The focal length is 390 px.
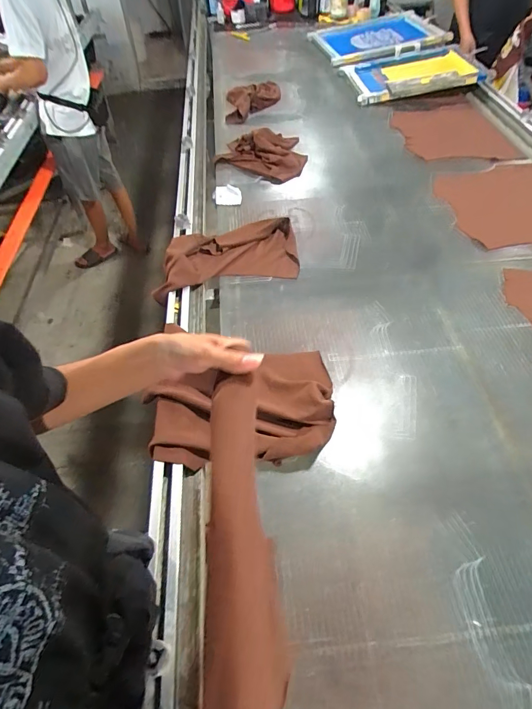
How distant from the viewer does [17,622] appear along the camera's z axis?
0.303 metres

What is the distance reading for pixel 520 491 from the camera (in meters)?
0.677

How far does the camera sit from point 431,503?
0.671m

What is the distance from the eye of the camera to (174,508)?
25.95 inches

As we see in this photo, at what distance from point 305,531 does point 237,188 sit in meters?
1.034

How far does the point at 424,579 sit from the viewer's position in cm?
60.1

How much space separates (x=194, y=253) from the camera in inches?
39.91

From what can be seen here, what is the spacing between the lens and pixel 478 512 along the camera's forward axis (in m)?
0.658

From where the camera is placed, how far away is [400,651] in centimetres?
54.9

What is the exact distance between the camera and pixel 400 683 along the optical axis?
0.527m

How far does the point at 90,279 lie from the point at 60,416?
213.2 cm

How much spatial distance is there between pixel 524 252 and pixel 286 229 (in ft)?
2.147

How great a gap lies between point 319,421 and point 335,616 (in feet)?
1.025

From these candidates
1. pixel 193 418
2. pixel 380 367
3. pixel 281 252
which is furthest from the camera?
pixel 281 252

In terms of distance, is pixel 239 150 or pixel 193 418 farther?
pixel 239 150

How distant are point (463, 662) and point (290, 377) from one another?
20.25 inches

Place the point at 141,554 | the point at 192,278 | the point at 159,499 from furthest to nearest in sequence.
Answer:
the point at 192,278
the point at 159,499
the point at 141,554

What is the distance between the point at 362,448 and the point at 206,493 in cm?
29.8

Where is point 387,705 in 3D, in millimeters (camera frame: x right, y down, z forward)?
(160, 463, 514)

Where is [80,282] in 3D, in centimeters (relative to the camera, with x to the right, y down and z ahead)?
(-111.4, -43.6, 234.7)

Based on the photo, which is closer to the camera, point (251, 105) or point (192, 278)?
point (192, 278)

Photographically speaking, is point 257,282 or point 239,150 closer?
point 257,282

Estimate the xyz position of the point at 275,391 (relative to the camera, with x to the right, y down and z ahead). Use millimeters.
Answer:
(20, 76, 793)
